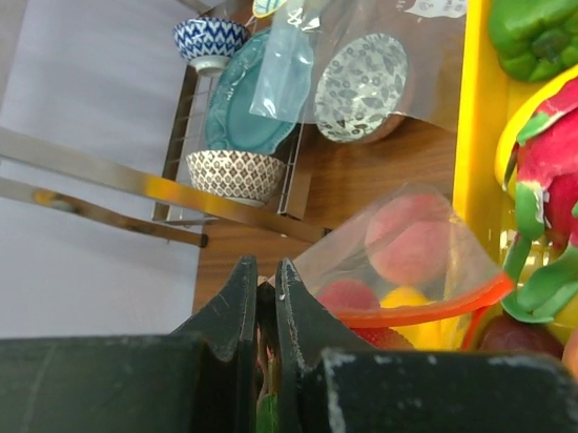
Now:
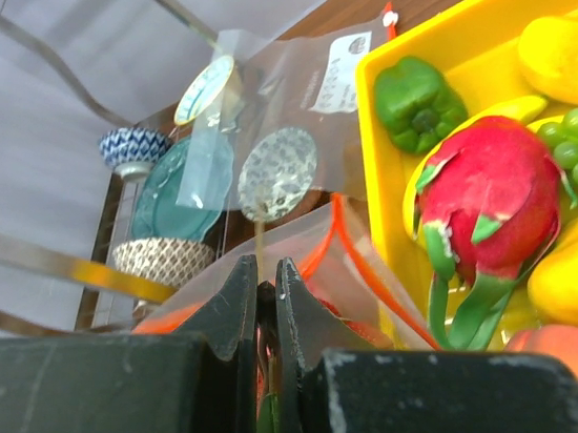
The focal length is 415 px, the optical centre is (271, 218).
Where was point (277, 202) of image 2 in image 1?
[357, 116]
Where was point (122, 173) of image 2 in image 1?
[197, 67]
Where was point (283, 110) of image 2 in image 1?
[375, 9]
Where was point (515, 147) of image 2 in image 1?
out of view
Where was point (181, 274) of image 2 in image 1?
[250, 187]
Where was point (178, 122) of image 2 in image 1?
[256, 13]
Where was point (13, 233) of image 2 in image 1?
[95, 124]
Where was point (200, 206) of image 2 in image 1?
[273, 116]
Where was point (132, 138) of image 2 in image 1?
[208, 29]
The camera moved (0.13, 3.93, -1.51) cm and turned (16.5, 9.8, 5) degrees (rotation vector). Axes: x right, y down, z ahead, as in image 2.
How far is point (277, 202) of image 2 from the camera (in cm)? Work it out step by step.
Same point in image 1: (357, 116)
Lens distortion: small
Corrected for the turn = (357, 116) rotated by (-16.5, -9.8, -5) degrees = (279, 235)
Disparity in y = 235 - 202 = 33 px
Pixels from centre = 235 - 218 = 17 px
Depth = (focal length · move down - pixels from centre · move ahead) / disparity = (415 · 3.93 - 17 · (-1.51)) / 33 = (1630.95 - (-25.67)) / 33 = 1656.62 / 33 = 50.2 cm
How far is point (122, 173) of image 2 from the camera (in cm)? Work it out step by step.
Same point in image 1: (197, 67)
Lens distortion: small
Corrected for the turn = (197, 67) rotated by (-16.5, -9.8, -5) degrees = (119, 199)
Disparity in y = 199 - 173 = 26 px
Pixels from centre = 199 - 218 = -19 px
Depth = (focal length · move down - pixels from centre · move ahead) / disparity = (415 · 3.93 - (-19) · (-1.51)) / 26 = (1630.95 - 28.69) / 26 = 1602.26 / 26 = 61.6 cm
